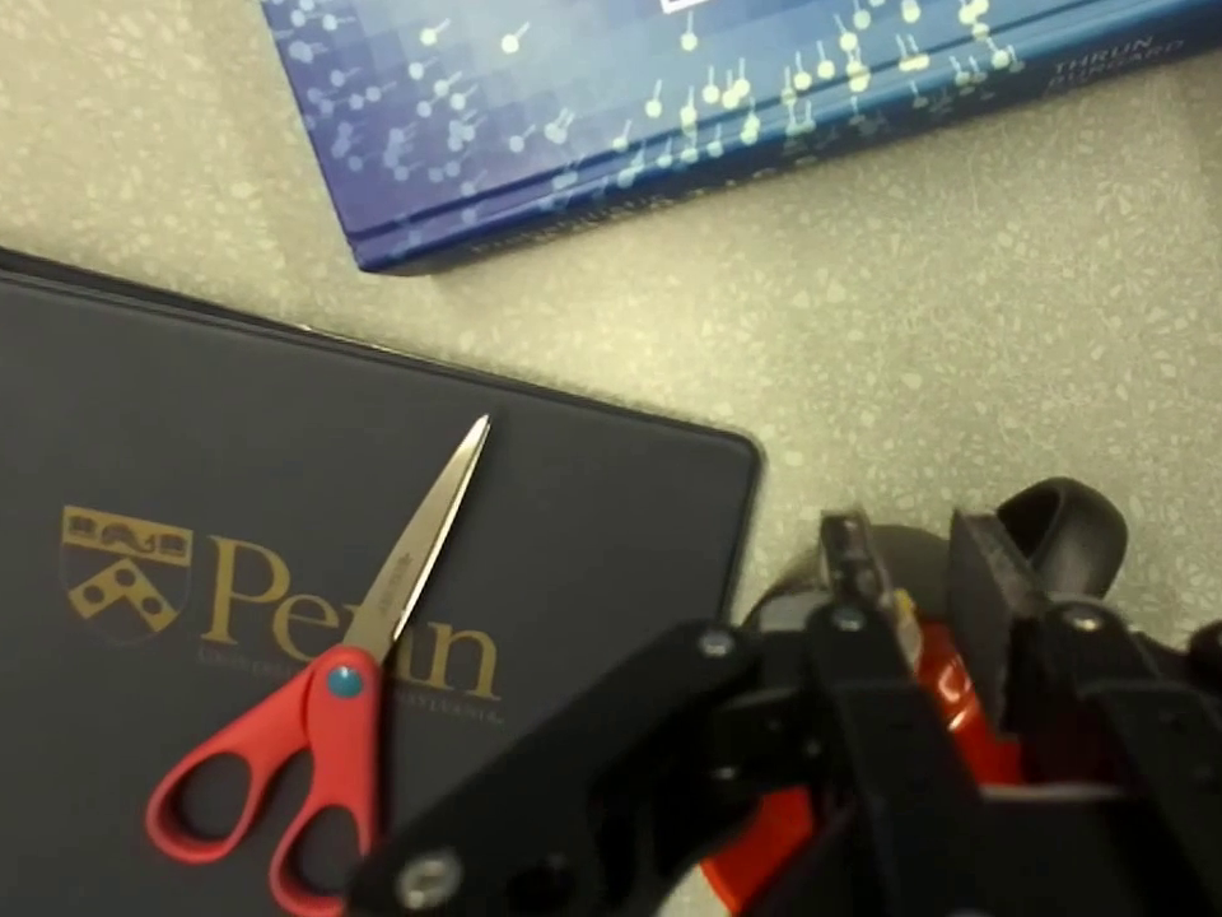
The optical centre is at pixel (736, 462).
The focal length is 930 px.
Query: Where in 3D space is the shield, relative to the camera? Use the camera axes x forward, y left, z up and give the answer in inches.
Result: [10.6, 6.9, -1.1]
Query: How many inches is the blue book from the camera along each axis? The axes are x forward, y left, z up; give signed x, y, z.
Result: [8.4, 2.0, 3.1]
